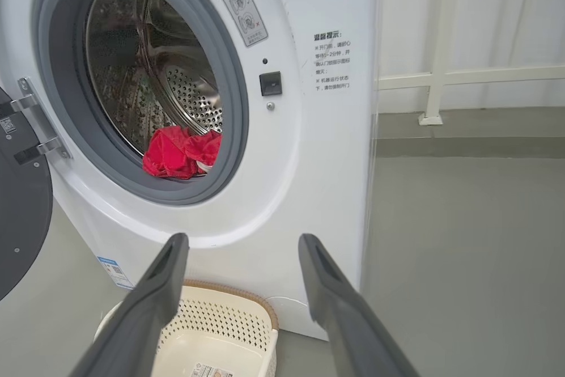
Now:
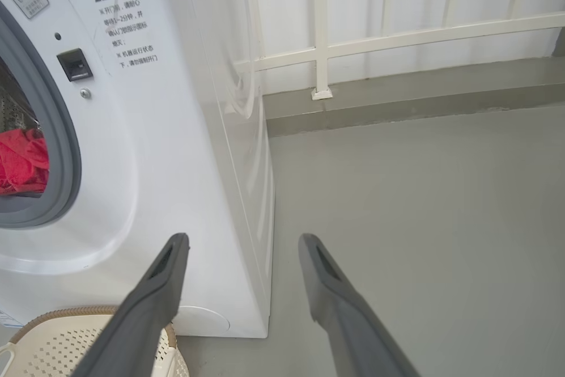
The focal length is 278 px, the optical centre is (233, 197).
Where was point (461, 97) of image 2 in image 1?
out of view
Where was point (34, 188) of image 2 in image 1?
[181, 175]
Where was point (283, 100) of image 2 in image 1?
[385, 122]
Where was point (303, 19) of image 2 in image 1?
[421, 44]
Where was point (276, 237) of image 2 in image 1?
[369, 256]
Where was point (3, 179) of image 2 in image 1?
[160, 164]
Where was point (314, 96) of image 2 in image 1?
[421, 121]
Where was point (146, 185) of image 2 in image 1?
[297, 185]
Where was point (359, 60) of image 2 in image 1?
[476, 89]
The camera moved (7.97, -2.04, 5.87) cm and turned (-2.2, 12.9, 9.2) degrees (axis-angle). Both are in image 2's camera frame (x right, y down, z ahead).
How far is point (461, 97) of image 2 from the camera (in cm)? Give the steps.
Same point in image 1: out of view, so can't triangulate
Estimated depth ≈ 81.7 cm
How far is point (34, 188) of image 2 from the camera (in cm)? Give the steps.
Same point in image 1: (181, 175)
Lens distortion: small
With the camera's turn undone = (181, 175) rotated by (2.2, -12.9, -9.2) degrees = (108, 177)
Parallax in x = 108 - 34 = 74 px
Pixels from centre = 108 - 233 = -125 px
Depth = (focal length · move right - pixels from centre · move ahead) / parallax = (278 · 7.97 - (-125) · 5.87) / 74 = (2215.66 - (-733.75)) / 74 = 2949.41 / 74 = 39.9 cm
